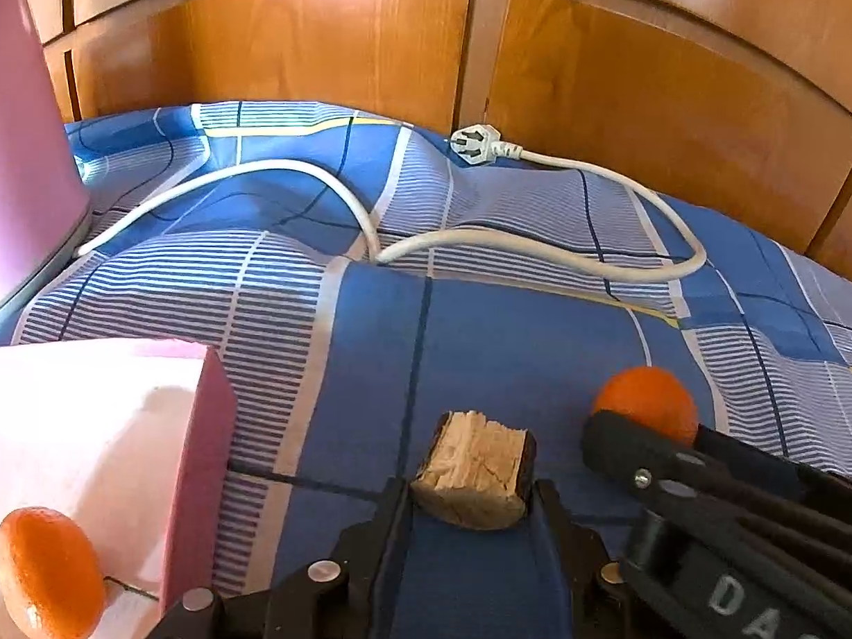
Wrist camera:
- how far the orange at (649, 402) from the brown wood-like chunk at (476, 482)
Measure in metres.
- I get 0.063 m.
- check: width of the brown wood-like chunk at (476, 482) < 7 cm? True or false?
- true
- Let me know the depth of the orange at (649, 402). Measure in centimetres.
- Somewhere near 12.9 cm.
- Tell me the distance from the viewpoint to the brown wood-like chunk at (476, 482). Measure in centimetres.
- About 10.8 cm from the camera.
